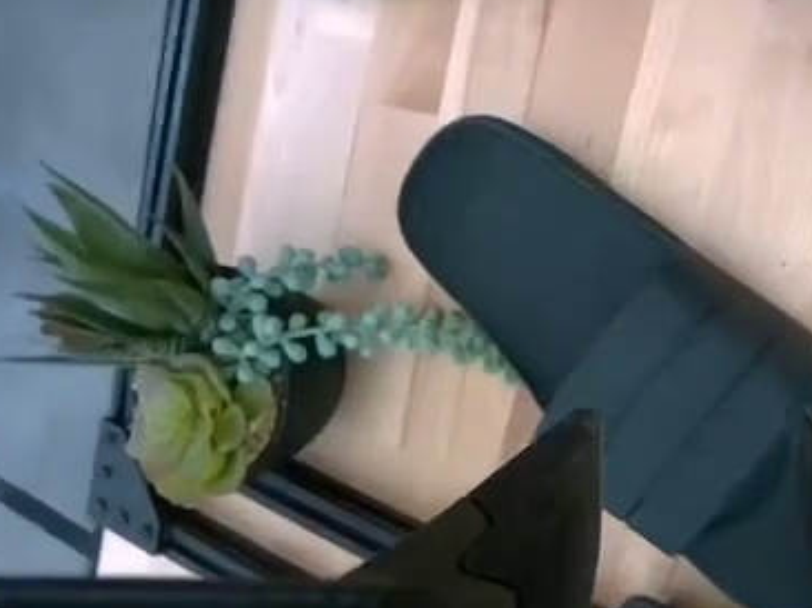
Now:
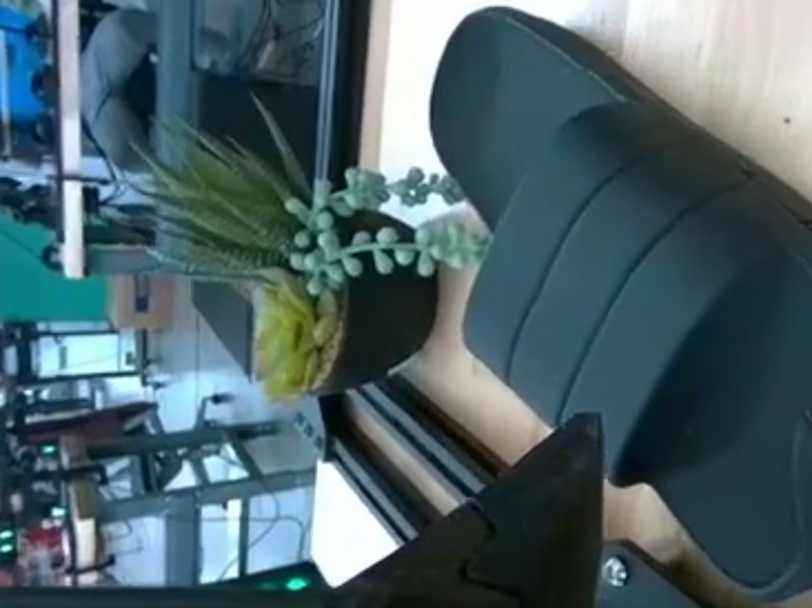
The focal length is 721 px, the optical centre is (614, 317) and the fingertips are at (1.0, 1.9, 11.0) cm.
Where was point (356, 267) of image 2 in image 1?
[299, 352]
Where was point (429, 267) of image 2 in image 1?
[372, 350]
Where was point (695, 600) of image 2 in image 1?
out of view
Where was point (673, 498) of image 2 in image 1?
[699, 558]
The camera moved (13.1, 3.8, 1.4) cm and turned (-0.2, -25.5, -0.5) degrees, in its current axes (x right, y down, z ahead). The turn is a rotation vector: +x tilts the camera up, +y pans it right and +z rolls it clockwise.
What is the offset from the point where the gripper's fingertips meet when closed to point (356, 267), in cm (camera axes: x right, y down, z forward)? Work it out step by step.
In image 1: (299, 352)
Lens distortion: small
Without the rotation = (299, 352) rotated by (0.2, 25.5, 0.5) degrees = (638, 345)
Disparity in x = 638 - 356 = 282 px
Pixels from centre = 638 - 614 = 24 px
Depth = (focal length * move right - pixels from centre * move ahead) / disparity = (721 * 13.1 - 24 * 1.4) / 282 = (9445.1 - 33.6) / 282 = 9411.5 / 282 = 33.4 cm
Right of the camera = (x - centre x) * depth / focal length = (356 - 614) * 33.4 / 721 = -12.0 cm
Down from the camera = (y - centre y) * depth / focal length = (267 - 317) * 33.4 / 721 = -2.3 cm
From the fingertips = (right, down, depth) - fingertips = (-12.0, -2.3, 33.4) - (1.0, 1.9, 11.0) = (-13.0, -4.2, 22.4) cm
Between the fingers? no
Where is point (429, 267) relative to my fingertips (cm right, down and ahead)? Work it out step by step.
In image 1: (372, 350)
Lens distortion: small
Without the rotation = (372, 350) rotated by (0.2, 25.5, 0.5) degrees = (702, 345)
Disparity in x = 702 - 429 = 273 px
Pixels from centre = 702 - 614 = 88 px
Depth = (focal length * move right - pixels from centre * move ahead) / disparity = (721 * 13.1 - 88 * 1.4) / 273 = (9445.1 - 123.2) / 273 = 9321.9 / 273 = 34.1 cm
Right of the camera = (x - centre x) * depth / focal length = (429 - 614) * 34.1 / 721 = -8.7 cm
Down from the camera = (y - centre y) * depth / focal length = (267 - 317) * 34.1 / 721 = -2.4 cm
From the fingertips = (right, down, depth) - fingertips = (-8.7, -2.4, 34.1) - (1.0, 1.9, 11.0) = (-9.7, -4.3, 23.1) cm
Between the fingers? no
